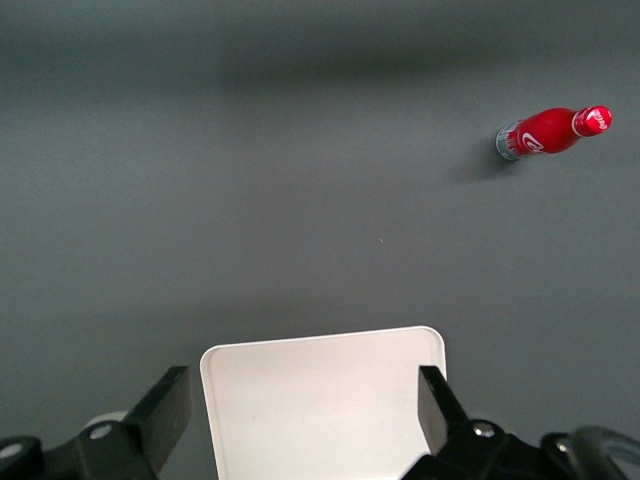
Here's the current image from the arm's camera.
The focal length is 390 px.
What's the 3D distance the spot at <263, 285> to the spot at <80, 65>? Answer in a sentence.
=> In the real scene, the spot at <263, 285> and the spot at <80, 65> are separated by 40.5 cm, point to point.
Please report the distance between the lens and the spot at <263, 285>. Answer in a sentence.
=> From the look of it, the spot at <263, 285> is 58.0 cm from the camera.
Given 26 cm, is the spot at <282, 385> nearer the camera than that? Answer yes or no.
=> No
